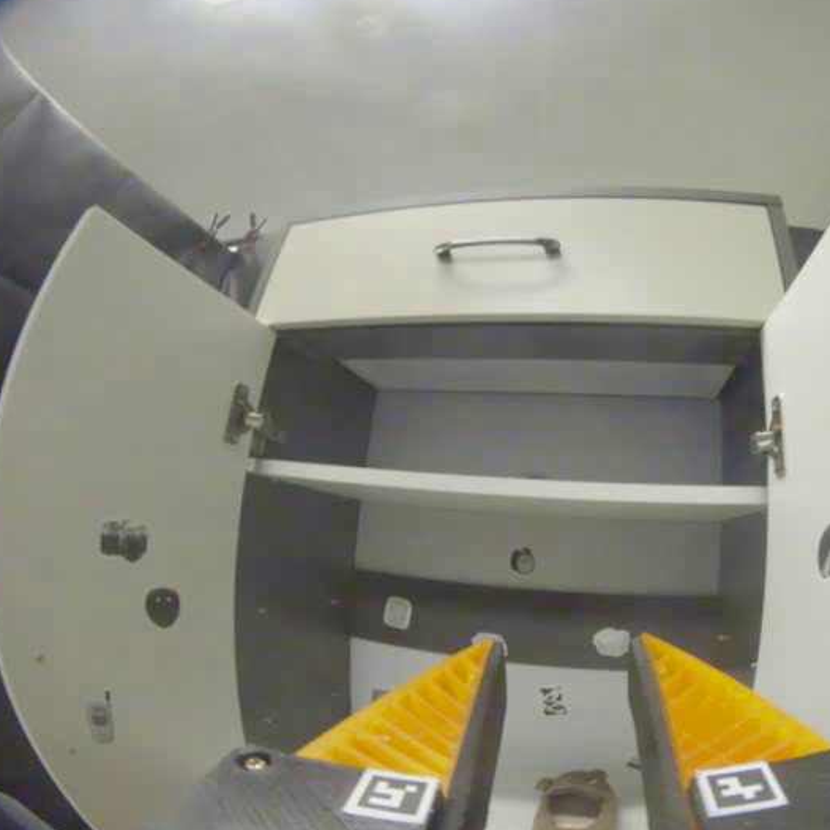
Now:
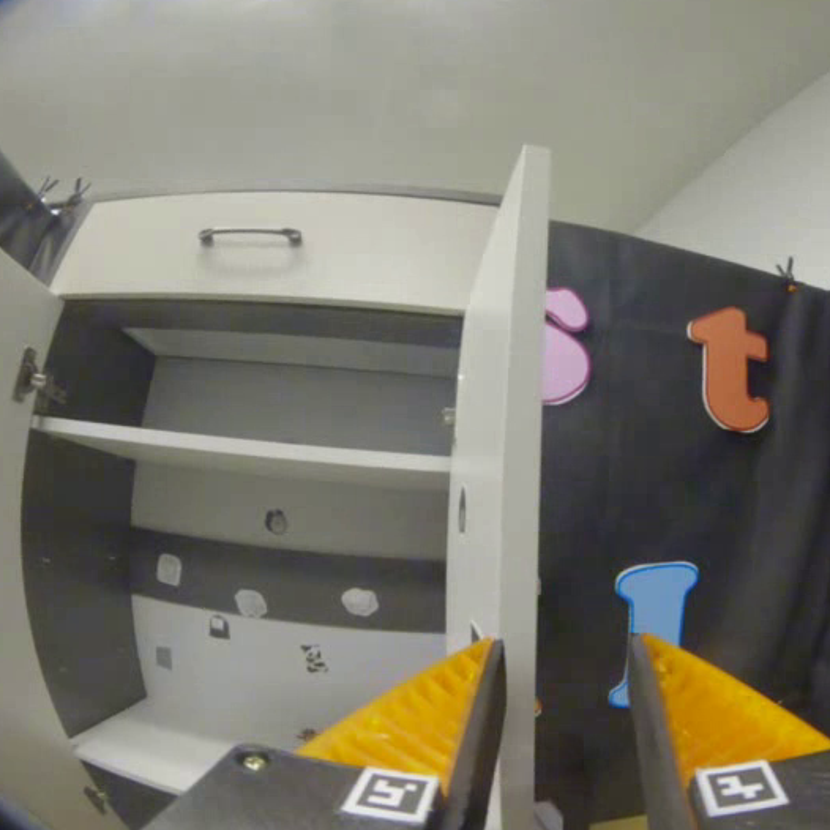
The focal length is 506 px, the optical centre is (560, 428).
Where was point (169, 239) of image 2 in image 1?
[399, 257]
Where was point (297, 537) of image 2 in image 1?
[546, 576]
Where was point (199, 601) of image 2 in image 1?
[429, 646]
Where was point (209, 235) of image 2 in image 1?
[447, 250]
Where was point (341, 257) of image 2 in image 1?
[609, 268]
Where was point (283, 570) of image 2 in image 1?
[529, 611]
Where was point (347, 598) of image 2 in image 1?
[599, 639]
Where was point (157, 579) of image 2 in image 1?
[383, 624]
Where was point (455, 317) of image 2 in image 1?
[751, 329]
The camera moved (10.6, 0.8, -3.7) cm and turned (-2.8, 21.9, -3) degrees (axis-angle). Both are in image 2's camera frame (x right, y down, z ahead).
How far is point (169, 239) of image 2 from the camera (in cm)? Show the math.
Same point in image 1: (399, 257)
Lens distortion: too large to triangulate
Estimated depth ~ 39.5 cm
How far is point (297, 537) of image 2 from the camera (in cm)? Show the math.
Same point in image 1: (546, 576)
Lens distortion: too large to triangulate
Estimated depth ~ 61.7 cm
